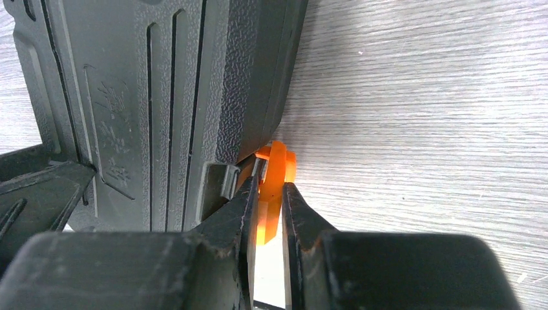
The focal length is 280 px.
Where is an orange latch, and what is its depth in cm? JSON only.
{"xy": [280, 174], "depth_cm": 14.1}
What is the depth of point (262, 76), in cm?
11.8
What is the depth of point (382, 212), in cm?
18.2
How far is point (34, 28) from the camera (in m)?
0.135
